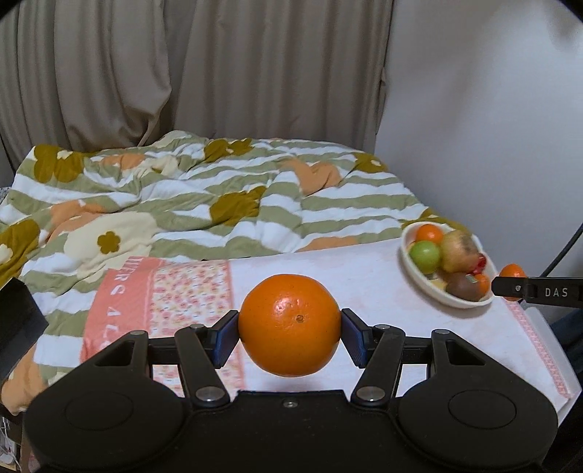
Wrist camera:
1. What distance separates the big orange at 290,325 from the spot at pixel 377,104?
~1493 mm
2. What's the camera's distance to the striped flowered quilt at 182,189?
~818 mm
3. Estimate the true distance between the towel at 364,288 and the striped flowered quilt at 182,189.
~673 mm
